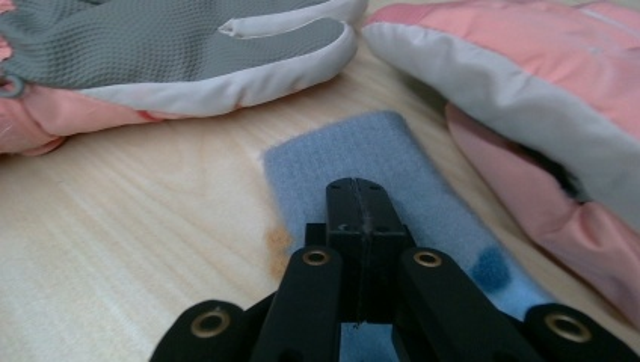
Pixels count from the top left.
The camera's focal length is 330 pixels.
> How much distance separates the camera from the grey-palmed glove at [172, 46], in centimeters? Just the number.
12.1
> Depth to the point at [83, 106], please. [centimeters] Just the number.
11.7
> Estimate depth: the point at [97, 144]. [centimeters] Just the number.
13.9
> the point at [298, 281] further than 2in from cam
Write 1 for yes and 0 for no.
1
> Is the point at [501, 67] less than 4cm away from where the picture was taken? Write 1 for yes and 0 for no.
0
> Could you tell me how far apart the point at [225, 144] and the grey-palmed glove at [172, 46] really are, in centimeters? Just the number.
4.1
